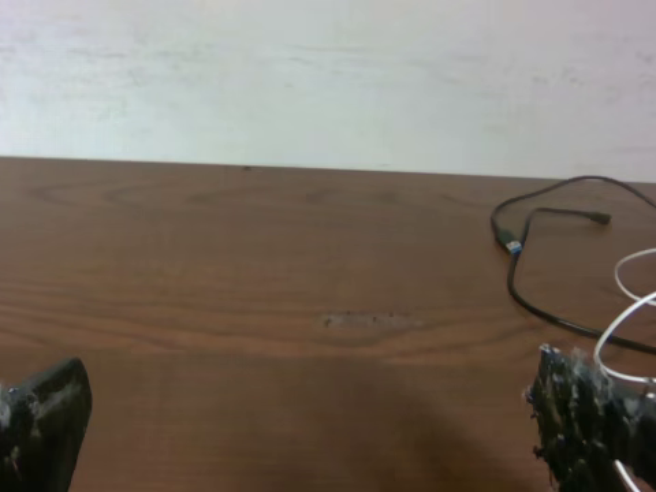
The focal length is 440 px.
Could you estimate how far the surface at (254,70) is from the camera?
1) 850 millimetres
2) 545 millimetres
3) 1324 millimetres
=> 2) 545 millimetres
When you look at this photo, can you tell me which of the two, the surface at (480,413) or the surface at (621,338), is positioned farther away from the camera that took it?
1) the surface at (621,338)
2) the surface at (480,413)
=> 1) the surface at (621,338)
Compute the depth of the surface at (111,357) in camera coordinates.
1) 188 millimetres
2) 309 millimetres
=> 2) 309 millimetres
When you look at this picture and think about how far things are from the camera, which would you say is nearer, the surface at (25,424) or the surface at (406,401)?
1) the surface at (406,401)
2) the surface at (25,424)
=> 2) the surface at (25,424)
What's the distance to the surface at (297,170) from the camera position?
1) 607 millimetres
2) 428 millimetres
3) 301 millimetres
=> 1) 607 millimetres
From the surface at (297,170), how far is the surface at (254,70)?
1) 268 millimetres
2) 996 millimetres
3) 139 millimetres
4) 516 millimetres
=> 3) 139 millimetres
